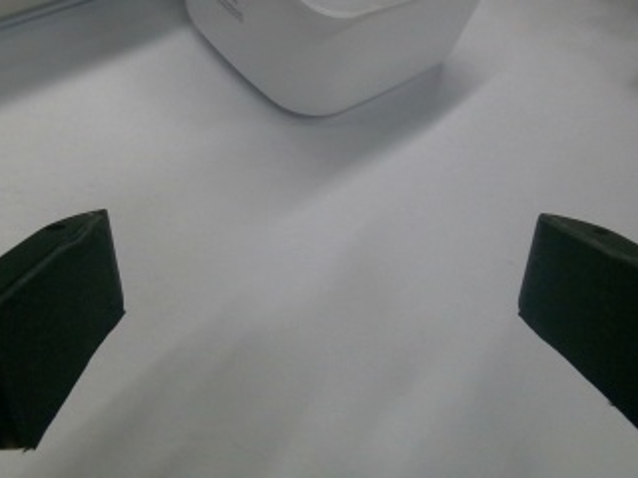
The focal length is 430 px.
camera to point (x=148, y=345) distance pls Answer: 127 millimetres
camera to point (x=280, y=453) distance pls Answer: 118 millimetres
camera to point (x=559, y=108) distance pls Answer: 231 millimetres
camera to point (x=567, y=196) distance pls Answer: 196 millimetres
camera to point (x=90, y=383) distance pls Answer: 119 millimetres
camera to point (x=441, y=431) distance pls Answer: 130 millimetres
